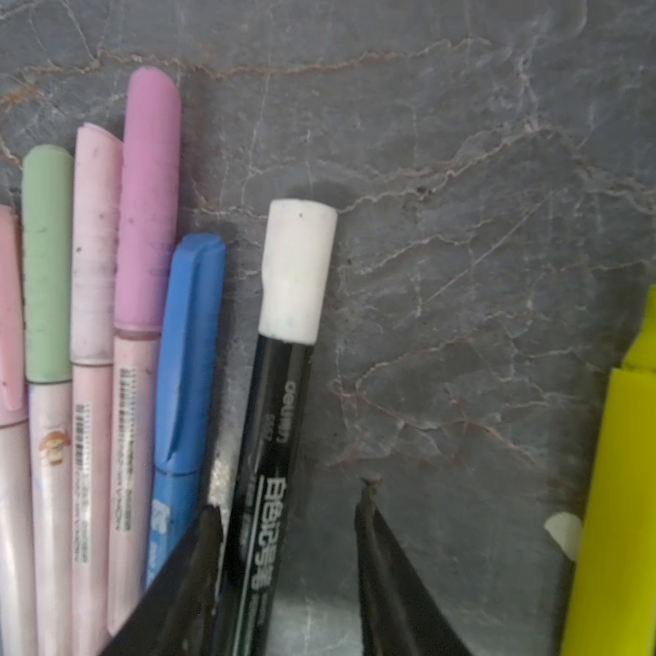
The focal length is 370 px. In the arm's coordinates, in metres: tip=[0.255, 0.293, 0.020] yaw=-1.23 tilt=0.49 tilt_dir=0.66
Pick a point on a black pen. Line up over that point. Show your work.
Black pen: at (268, 454)
Spot straight below the gripper: (279, 527)
Gap right in the picture: about -0.002 m
Gap up in the picture: about 0.019 m
Picture right, in the arm's axes = (cos(yaw), sin(yaw)) = (cos(-1.23), sin(-1.23)) = (0.334, -0.942)
Picture up, in the arm's axes = (-sin(yaw), cos(yaw)) = (0.942, 0.334)
Move = gap right * picture right + gap up * picture up = -0.002 * (0.334, -0.942) + 0.019 * (0.942, 0.334) = (0.017, 0.008) m
Goal = tip + move = (0.255, 0.293) + (0.017, 0.008) = (0.272, 0.301) m
Distance to move = sqrt(0.017^2 + 0.008^2) = 0.019 m
Lined up already (within 0.02 m)? 0.019 < 0.02, so yes
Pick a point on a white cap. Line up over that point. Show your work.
White cap: at (297, 269)
Spot straight below the gripper: (279, 527)
Gap right in the picture: about 0.005 m
Gap up in the picture: about 0.061 m
Picture right, in the arm's axes = (cos(yaw), sin(yaw)) = (cos(-1.23), sin(-1.23)) = (0.334, -0.942)
Picture up, in the arm's axes = (-sin(yaw), cos(yaw)) = (0.942, 0.334)
Move = gap right * picture right + gap up * picture up = 0.005 * (0.334, -0.942) + 0.061 * (0.942, 0.334) = (0.059, 0.016) m
Goal = tip + move = (0.255, 0.293) + (0.059, 0.016) = (0.314, 0.309) m
Distance to move = sqrt(0.059^2 + 0.016^2) = 0.061 m
Lined up already (within 0.02 m)? 0.061 >= 0.02, so no
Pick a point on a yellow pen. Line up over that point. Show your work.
Yellow pen: at (637, 482)
Spot straight below the gripper: (279, 527)
Gap right in the picture: about 0.080 m
Gap up in the picture: about 0.015 m
Picture right, in the arm's axes = (cos(yaw), sin(yaw)) = (cos(-1.23), sin(-1.23)) = (0.334, -0.942)
Picture up, in the arm's axes = (-sin(yaw), cos(yaw)) = (0.942, 0.334)
Move = gap right * picture right + gap up * picture up = 0.080 * (0.334, -0.942) + 0.015 * (0.942, 0.334) = (0.041, -0.070) m
Goal = tip + move = (0.255, 0.293) + (0.041, -0.070) = (0.296, 0.223) m
Distance to move = sqrt(0.041^2 + (-0.070)^2) = 0.081 m
Lined up already (within 0.02 m)? 0.081 >= 0.02, so no
